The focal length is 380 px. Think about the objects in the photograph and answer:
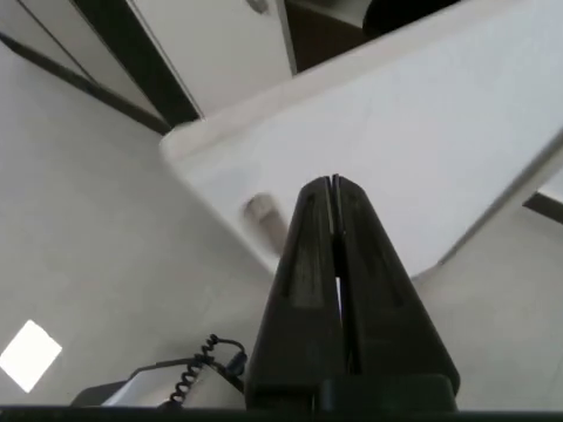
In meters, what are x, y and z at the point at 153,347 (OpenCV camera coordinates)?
(-0.327, 0.351, 1.002)

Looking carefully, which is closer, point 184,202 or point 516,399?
point 516,399

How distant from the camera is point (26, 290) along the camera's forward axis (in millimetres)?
1137

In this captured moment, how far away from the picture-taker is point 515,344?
852 millimetres

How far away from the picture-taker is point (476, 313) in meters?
0.892

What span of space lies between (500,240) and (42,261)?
126.9 cm

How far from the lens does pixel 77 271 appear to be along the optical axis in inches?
44.24

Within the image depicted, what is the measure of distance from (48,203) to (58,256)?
185 millimetres

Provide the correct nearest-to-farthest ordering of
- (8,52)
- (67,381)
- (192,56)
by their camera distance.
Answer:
(192,56) < (67,381) < (8,52)

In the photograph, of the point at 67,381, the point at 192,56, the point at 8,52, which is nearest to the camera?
the point at 192,56

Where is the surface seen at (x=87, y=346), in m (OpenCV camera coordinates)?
(-0.511, 0.359, 1.041)

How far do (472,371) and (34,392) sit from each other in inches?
43.30

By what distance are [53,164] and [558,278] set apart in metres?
1.487

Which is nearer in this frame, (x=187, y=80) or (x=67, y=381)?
(x=187, y=80)

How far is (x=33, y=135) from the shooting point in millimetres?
1332

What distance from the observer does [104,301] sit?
1074 millimetres

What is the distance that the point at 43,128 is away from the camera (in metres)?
1.337

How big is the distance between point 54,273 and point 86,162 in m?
0.356

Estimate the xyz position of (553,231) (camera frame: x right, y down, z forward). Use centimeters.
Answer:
(66.9, 5.1, 89.8)

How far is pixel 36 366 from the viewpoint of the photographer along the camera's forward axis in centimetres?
105.5

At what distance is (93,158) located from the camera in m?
1.254

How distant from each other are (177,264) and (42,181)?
0.566 m
